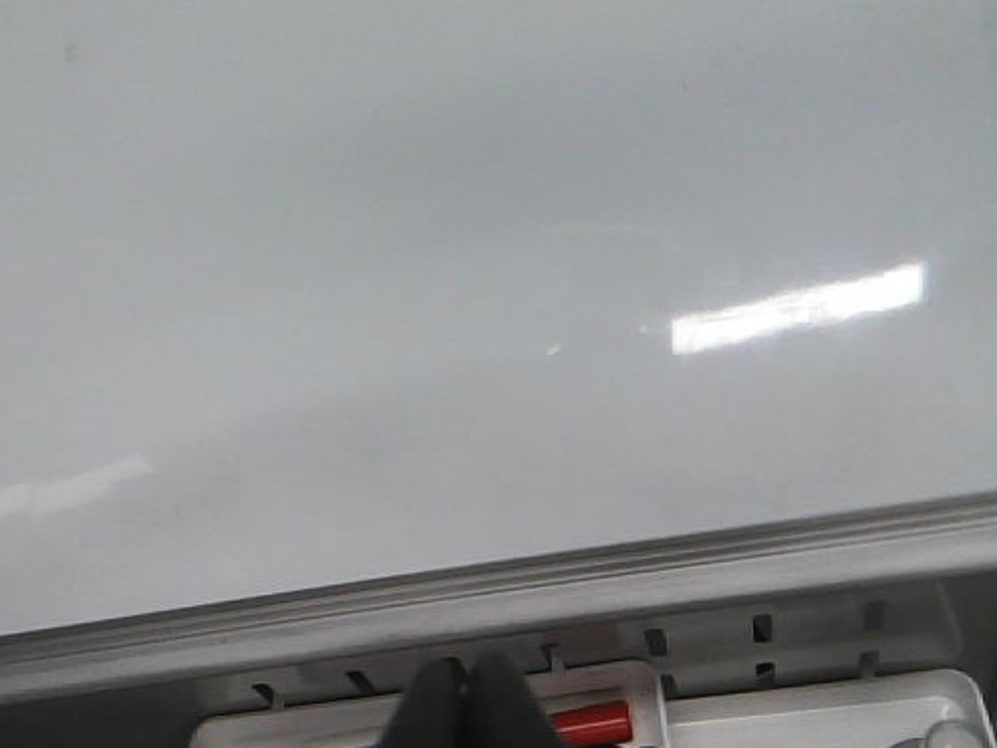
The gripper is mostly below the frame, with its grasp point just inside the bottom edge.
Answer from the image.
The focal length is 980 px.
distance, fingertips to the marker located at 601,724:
28.0cm
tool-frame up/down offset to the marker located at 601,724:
15.9cm down
